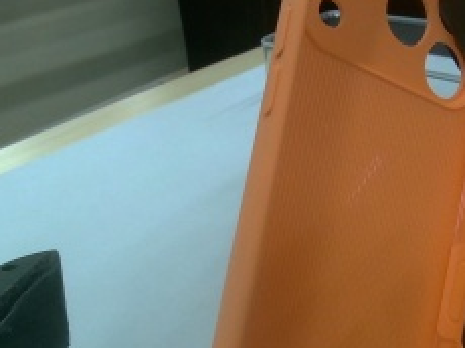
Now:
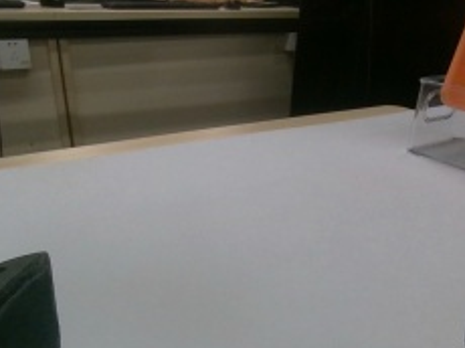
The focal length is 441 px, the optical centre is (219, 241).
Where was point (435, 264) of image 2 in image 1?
hidden
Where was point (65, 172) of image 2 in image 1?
out of view
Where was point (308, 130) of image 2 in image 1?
[155, 118]
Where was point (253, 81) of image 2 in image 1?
[142, 19]
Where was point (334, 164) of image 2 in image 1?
[178, 172]
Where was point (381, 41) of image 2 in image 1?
out of view
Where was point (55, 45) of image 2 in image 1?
out of view
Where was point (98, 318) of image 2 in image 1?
out of view
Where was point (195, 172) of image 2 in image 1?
out of view
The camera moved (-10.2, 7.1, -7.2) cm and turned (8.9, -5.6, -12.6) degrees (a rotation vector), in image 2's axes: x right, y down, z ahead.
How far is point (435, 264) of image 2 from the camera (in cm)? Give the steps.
Same point in image 1: hidden, so can't triangulate
Depth ~ 27.6 cm
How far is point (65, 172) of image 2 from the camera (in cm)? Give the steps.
Same point in image 1: out of view, so can't triangulate
Depth ~ 38.2 cm
